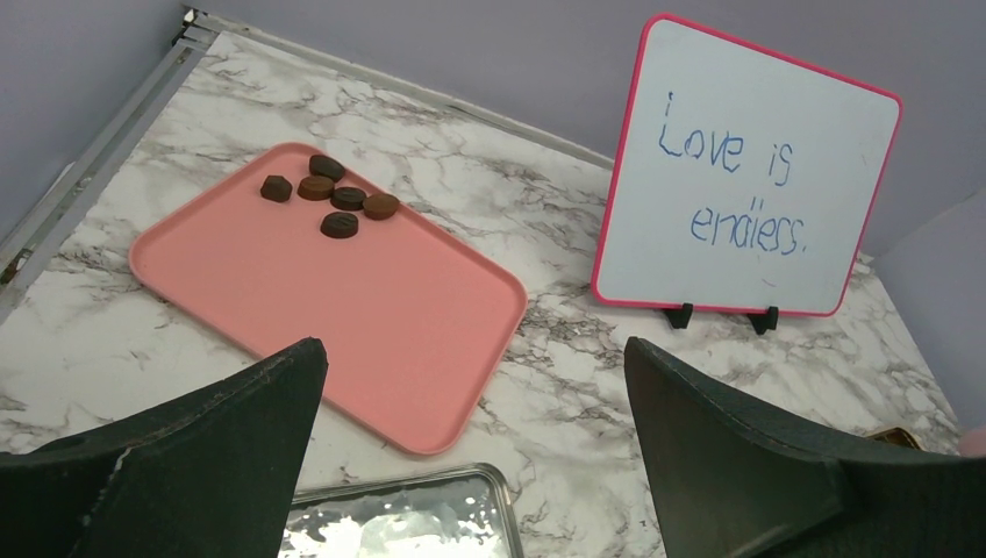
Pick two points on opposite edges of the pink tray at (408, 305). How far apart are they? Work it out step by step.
Actual size ≈ 31.0 cm
Opposite edges: (199, 196), (488, 381)
Size in the image = √((488 − 199)² + (381 − 196)²) = 343 px
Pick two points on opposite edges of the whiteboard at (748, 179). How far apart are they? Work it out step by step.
Actual size ≈ 29.6 cm
Opposite edges: (721, 310), (775, 54)
Size in the image = √((775 − 721)² + (310 − 54)²) = 262 px
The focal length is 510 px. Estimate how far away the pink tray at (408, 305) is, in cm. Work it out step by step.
Depth = focal length × actual size / size in the image = 510 × 31.0 / 343 = 46.1 cm
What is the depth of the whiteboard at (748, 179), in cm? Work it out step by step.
Depth = focal length × actual size / size in the image = 510 × 29.6 / 262 = 57.6 cm
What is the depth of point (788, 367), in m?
0.652
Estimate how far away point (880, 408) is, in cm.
67.9
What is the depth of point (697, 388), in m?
0.101
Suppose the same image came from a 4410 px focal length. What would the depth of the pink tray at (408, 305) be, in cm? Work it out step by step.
Depth = focal length × actual size / size in the image = 4410 × 31.0 / 343 = 398.6 cm
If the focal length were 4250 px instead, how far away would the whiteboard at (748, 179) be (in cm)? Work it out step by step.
Depth = focal length × actual size / size in the image = 4250 × 29.6 / 262 = 480.2 cm
